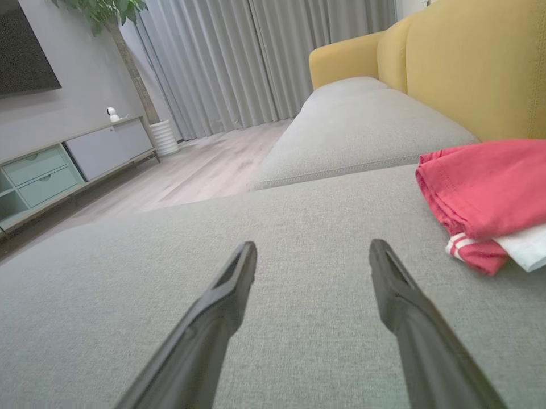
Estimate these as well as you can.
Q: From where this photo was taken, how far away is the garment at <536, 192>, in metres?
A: The camera is 0.187 m from the garment at <536, 192>.
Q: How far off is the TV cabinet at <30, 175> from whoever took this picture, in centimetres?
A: 198.1 cm or so.
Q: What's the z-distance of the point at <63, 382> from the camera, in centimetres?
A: Maybe 23.1 cm.
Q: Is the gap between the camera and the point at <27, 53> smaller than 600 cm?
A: yes
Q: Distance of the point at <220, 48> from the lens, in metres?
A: About 3.645 m from the camera.
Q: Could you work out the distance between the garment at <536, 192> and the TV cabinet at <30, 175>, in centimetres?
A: About 251.9 cm, straight-line.
